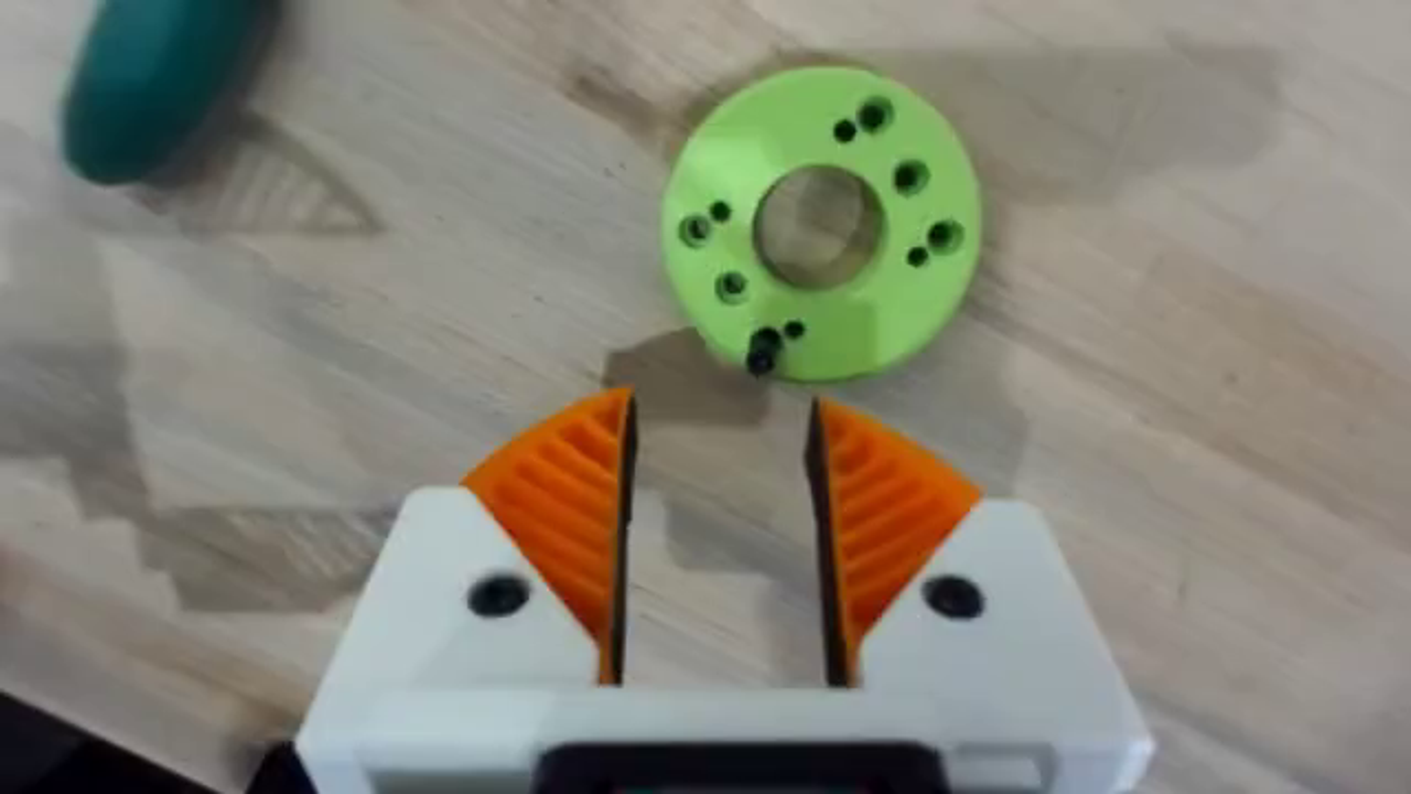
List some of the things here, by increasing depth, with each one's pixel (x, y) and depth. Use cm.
dark green handle: [148, 73]; 22.1 cm
green plastic disc: [867, 124]; 22.6 cm

